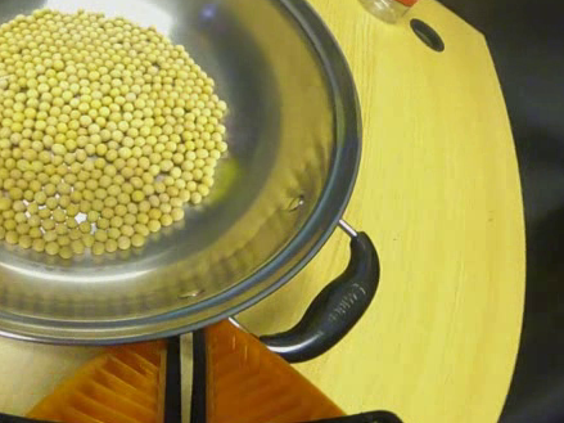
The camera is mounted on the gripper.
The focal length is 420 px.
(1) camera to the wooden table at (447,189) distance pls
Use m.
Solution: 0.334 meters
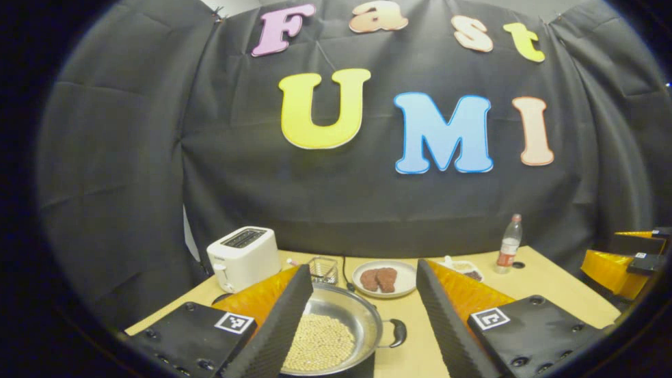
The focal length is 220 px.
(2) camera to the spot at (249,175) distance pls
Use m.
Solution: 0.757 meters
